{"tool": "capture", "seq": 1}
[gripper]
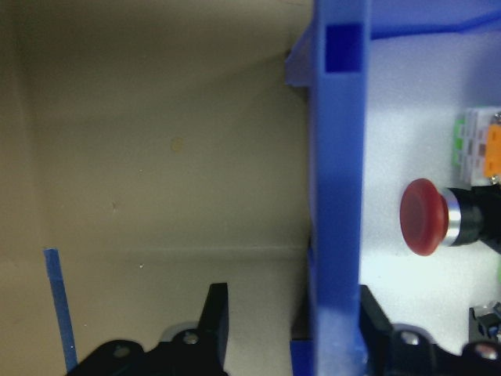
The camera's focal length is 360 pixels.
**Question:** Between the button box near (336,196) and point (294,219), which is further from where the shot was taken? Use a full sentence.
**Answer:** As for point (294,219) and the button box near (336,196), the farther away is point (294,219).

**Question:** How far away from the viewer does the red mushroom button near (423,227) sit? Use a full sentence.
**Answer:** The red mushroom button near (423,227) appears at a camera distance of 17.3 cm.

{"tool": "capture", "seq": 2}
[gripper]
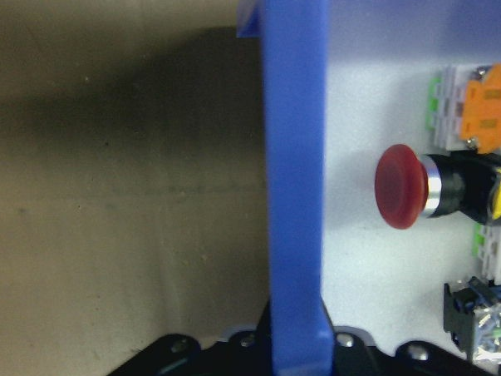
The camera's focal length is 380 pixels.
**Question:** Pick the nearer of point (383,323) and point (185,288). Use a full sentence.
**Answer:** Comparing point (383,323) and point (185,288), the smaller distance from the camera belongs to point (383,323).

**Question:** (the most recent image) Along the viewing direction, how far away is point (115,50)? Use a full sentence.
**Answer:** Point (115,50) is at a depth of 23.0 cm.

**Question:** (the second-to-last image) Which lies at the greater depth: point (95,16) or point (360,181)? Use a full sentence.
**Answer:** Between point (95,16) and point (360,181), the greater distance from the camera belongs to point (95,16).

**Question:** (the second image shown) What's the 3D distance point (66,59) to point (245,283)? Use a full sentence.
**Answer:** Between point (66,59) and point (245,283), the distance is 18.8 cm.

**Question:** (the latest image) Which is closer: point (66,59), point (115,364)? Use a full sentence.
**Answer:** Of point (66,59) and point (115,364), nearest the camera position is point (66,59).

